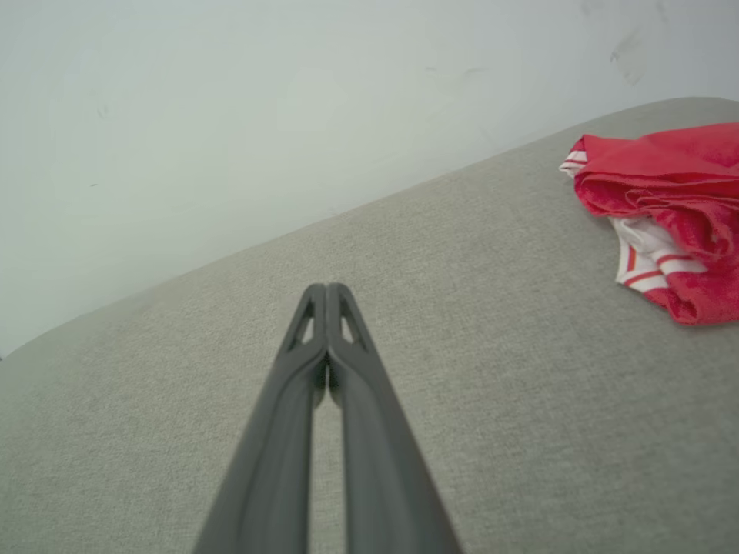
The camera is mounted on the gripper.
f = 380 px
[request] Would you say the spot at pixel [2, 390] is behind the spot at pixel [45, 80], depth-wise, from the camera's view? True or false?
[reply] false
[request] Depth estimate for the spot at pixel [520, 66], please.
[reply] about 54.8cm
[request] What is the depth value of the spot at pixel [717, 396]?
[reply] about 17.6cm
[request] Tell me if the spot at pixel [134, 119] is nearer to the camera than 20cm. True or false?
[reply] false
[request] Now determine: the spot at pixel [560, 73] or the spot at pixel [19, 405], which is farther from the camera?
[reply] the spot at pixel [560, 73]
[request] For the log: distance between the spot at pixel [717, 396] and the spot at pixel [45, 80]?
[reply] about 84.2cm
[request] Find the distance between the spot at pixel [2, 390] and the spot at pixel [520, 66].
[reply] about 84.3cm
